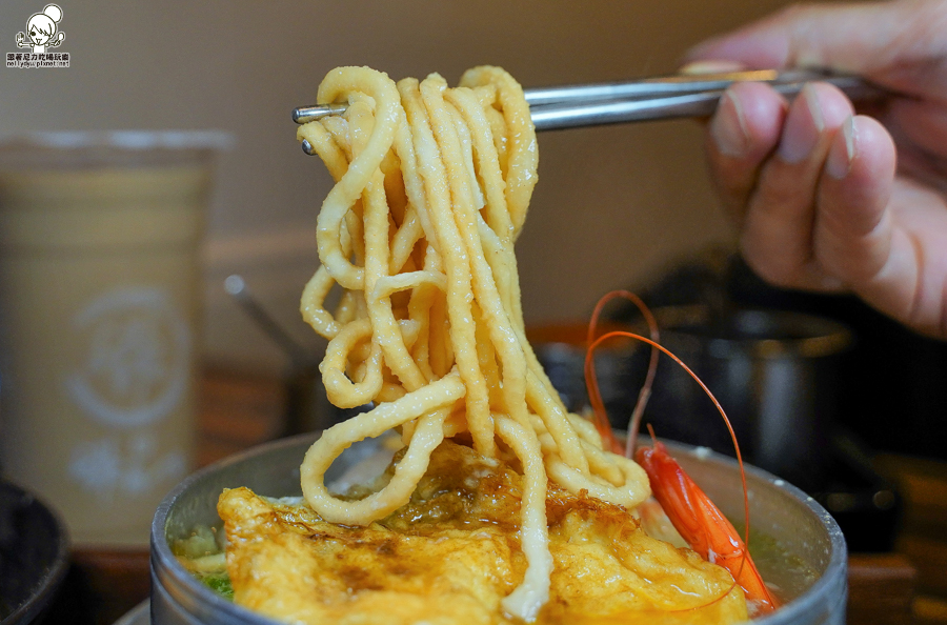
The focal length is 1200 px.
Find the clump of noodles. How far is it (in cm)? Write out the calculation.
Position in the image: (438, 298)
Edges: (383, 75), (514, 613)
Apparent size = √((514 − 383)² + (613 − 75)²) = 554 px
Actual size ≈ 13.4 cm
Depth = focal length × actual size / apparent size = 1200 × 13.4 / 554 = 29.0 cm
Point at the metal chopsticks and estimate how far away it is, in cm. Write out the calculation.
Position in the image: (646, 99)
Edges: (293, 120), (882, 91)
Apparent size = √((882 − 293)² + (120 − 91)²) = 590 px
Actual size ≈ 16.9 cm
Depth = focal length × actual size / apparent size = 1200 × 16.9 / 590 = 34.4 cm
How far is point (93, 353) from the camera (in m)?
0.448
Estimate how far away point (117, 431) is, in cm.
46.1
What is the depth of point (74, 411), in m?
0.453
